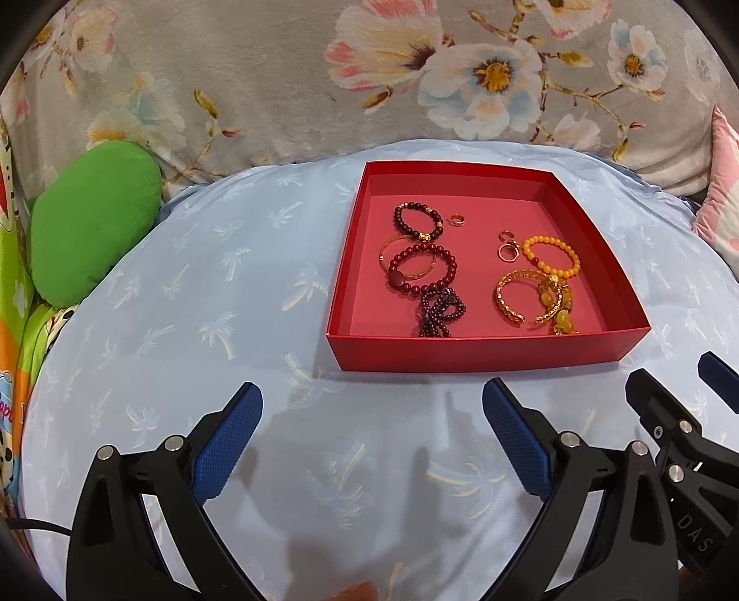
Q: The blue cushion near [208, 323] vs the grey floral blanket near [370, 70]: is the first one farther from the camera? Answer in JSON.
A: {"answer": false}
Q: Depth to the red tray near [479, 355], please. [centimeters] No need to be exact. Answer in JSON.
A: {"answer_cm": 16}
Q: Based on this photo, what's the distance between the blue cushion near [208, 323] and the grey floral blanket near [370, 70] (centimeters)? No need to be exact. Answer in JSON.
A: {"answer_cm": 41}
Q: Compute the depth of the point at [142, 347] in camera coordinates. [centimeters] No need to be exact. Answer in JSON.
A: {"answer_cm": 22}
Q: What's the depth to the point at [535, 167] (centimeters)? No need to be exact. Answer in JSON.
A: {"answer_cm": 33}
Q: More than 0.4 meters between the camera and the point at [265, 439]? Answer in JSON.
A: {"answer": false}
